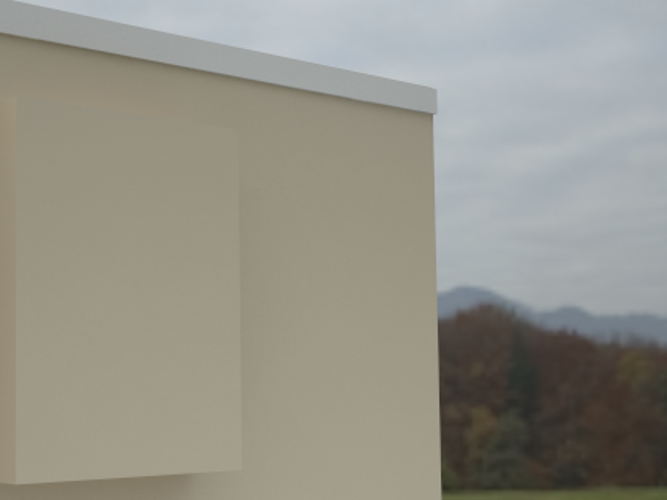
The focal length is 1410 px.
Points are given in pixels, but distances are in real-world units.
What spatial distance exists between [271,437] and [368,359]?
708 mm

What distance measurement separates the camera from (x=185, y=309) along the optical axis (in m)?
5.38

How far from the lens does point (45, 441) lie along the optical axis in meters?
4.87

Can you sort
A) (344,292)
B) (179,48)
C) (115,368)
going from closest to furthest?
1. (115,368)
2. (179,48)
3. (344,292)

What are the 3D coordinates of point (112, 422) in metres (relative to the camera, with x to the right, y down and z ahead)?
(-0.81, 0.63, 5.09)

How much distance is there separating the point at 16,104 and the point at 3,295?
674 mm

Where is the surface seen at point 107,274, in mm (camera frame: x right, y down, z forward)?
(-830, 90, 5123)

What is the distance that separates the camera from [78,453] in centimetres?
497

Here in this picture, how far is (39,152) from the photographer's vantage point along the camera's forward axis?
495cm

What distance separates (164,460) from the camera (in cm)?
525

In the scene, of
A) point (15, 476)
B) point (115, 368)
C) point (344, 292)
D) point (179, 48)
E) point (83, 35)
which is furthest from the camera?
point (344, 292)

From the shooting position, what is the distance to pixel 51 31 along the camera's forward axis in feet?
17.5

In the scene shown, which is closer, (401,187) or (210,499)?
(210,499)

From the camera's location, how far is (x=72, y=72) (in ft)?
17.8

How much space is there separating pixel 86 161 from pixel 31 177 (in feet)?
0.84

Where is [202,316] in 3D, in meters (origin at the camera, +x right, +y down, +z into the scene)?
(-0.51, 0.26, 5.44)

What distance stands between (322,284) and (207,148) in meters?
1.07

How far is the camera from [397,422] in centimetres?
662

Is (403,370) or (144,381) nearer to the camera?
(144,381)

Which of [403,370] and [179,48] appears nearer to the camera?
[179,48]

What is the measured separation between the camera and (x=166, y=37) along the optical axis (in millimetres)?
5761

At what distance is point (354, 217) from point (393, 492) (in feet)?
4.23

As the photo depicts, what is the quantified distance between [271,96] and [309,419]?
143 centimetres
